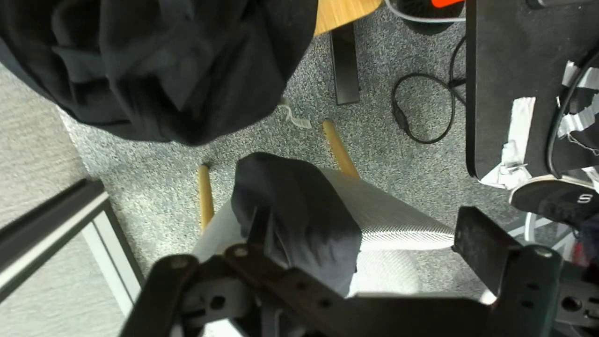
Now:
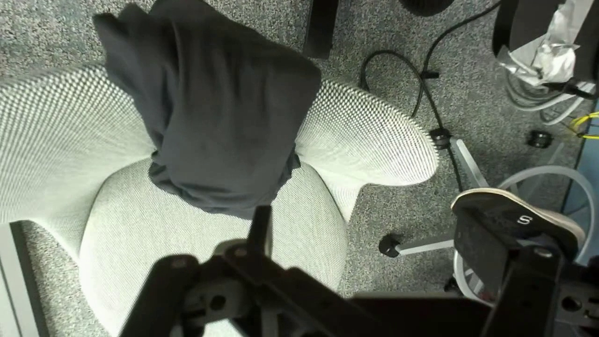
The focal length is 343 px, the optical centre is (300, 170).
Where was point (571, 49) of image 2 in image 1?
[519, 168]
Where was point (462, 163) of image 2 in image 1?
hidden
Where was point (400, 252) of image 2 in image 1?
hidden
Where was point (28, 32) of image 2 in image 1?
[125, 151]
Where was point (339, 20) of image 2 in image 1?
[360, 64]
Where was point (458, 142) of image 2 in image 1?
hidden
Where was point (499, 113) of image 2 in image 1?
hidden
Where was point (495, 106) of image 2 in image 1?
hidden
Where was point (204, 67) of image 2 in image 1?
[302, 257]
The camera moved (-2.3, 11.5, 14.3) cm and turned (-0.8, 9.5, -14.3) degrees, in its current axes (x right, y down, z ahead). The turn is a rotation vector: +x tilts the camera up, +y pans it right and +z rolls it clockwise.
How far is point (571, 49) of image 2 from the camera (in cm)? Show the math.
Same point in image 1: (519, 168)
Lens distortion: small
Without the rotation = (519, 168) rotated by (0.8, -9.5, 14.3) degrees = (441, 207)
Disparity in y = 207 − 49 = 158 px
Pixels from centre = 207 − 170 = 37 px
Depth = (focal length × move down − pixels from centre × move ahead) ÷ disparity = (343 × 11.5 − 37 × 14.3) ÷ 158 = (3944.5 − 529.1) ÷ 158 = 3415.4 ÷ 158 = 21.6 cm
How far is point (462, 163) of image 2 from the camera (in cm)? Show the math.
Same point in image 1: hidden, so can't triangulate
Depth ≈ 129.2 cm
